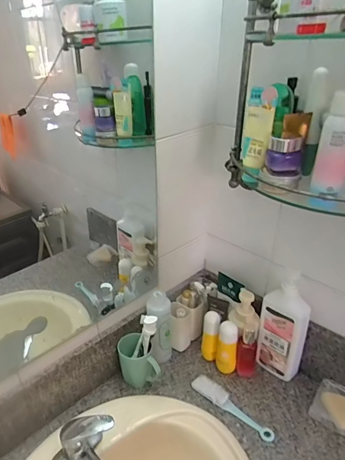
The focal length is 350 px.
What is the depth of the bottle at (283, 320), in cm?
84.7
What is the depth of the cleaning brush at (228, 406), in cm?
81.2
